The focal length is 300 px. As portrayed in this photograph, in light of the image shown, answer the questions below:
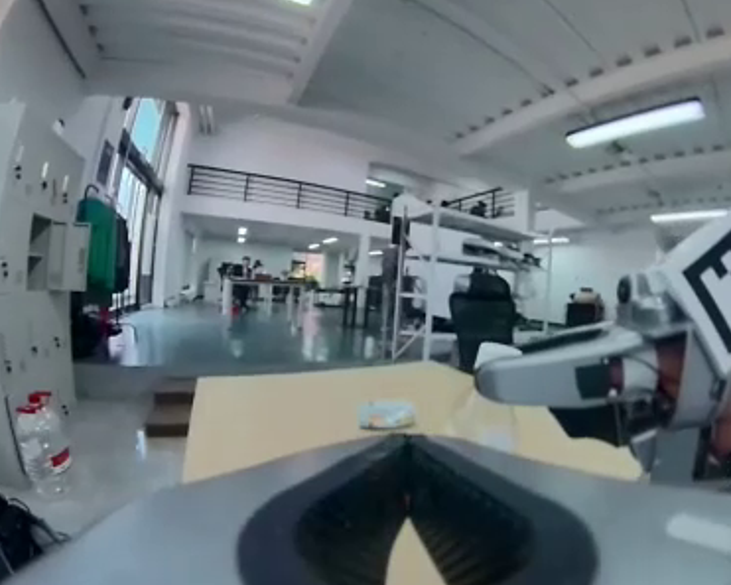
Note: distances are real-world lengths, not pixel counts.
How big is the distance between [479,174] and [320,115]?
6.772 ft

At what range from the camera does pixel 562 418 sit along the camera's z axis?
18.2 cm

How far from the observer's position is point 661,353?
0.391 feet

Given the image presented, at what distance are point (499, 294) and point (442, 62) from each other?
1781 mm

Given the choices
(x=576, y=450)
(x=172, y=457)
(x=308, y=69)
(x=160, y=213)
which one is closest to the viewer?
(x=576, y=450)

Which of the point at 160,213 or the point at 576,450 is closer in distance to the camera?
the point at 576,450

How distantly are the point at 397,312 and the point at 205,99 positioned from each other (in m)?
2.62

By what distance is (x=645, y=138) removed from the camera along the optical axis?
2094mm

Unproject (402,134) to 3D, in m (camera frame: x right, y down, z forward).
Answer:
(0.362, -1.630, 2.841)

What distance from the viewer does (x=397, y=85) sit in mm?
2232

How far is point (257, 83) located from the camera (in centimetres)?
216.3

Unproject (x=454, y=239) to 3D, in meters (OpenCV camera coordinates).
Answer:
(0.940, -0.574, 3.050)

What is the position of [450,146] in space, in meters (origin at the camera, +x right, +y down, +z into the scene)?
(0.928, -1.653, 3.064)

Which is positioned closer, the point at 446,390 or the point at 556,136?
the point at 446,390

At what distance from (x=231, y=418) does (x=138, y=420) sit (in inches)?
71.13

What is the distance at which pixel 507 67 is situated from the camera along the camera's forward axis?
5.840 feet

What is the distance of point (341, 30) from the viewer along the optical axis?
5.380ft

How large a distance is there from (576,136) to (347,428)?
2744mm

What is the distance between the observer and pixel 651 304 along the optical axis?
13.2 centimetres

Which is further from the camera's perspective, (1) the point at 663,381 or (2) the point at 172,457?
(2) the point at 172,457

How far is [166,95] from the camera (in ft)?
6.62

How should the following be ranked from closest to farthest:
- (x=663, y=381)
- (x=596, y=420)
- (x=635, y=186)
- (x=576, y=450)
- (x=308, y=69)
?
(x=663, y=381) < (x=596, y=420) < (x=576, y=450) < (x=308, y=69) < (x=635, y=186)

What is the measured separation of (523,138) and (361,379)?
313.0cm
